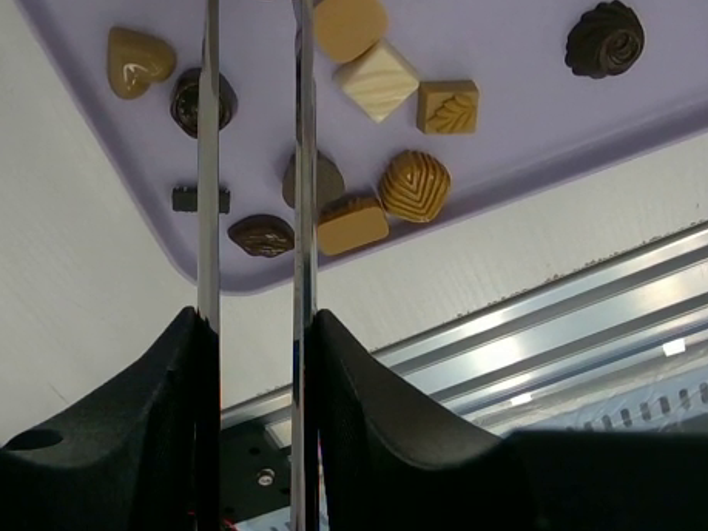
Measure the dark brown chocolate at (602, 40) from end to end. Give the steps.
Actual size ≈ 2.8 cm
Edge pixels: (579, 18), (629, 67)
Size in pixels = √((629 − 579)² + (67 − 18)²) = 70 px
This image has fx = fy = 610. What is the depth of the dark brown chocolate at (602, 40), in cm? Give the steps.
Distance = focal length × actual size ÷ size in pixels = 610 × 2.8 ÷ 70 = 24.4 cm
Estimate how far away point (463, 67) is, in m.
0.25
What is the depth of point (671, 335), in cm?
32.4
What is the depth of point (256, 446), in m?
0.36
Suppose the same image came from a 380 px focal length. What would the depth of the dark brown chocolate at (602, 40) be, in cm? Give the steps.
Distance = focal length × actual size ÷ size in pixels = 380 × 2.8 ÷ 70 = 15.2 cm
